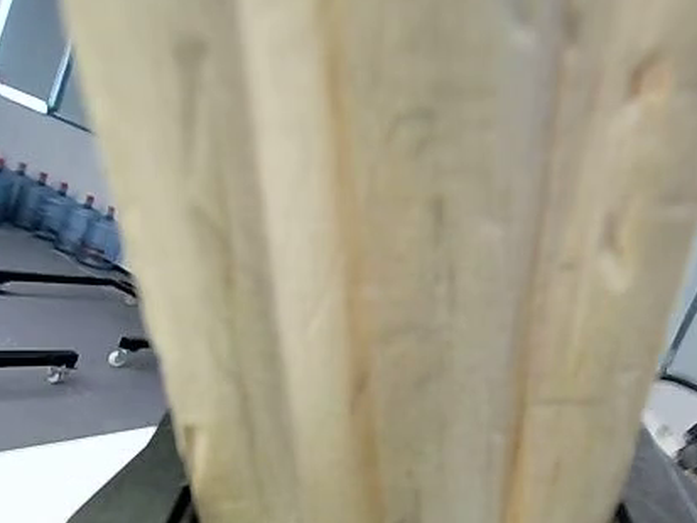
Q: Can you tell how far point [331, 174] is from the camera? Roughly is fine. Tell me briefly.
A: The z-distance from the camera to point [331, 174] is 0.05 m.
Q: how far is point [215, 333] from the held leg at [397, 269] in real life
Roughly is fine. Tell me briefly.
A: The distance of the held leg at [397, 269] from point [215, 333] is about 0.02 m.
Q: What's the distance between point [223, 253] and point [247, 506]? Roughly is fine. Tell me briefly.
A: Point [247, 506] lies at a distance from point [223, 253] of about 0.03 m.
Q: What's the depth to the held leg at [397, 269]? Roughly is fine. Tell me briefly.
A: The camera is separated from the held leg at [397, 269] by 0.05 m.
Q: Camera distance of point [223, 253]? Roughly is fine. Tell me briefly.
A: In this image, the depth of point [223, 253] is roughly 0.05 m.
Q: What's the depth to point [215, 333]? Roughly is fine. Tell me briefly.
A: Looking through the camera, point [215, 333] is about 0.05 m away.
Q: From point [380, 366], how far is point [331, 174]? Roughly is fine. Tell me briefly.
A: The real-world distance between point [380, 366] and point [331, 174] is approximately 0.02 m.
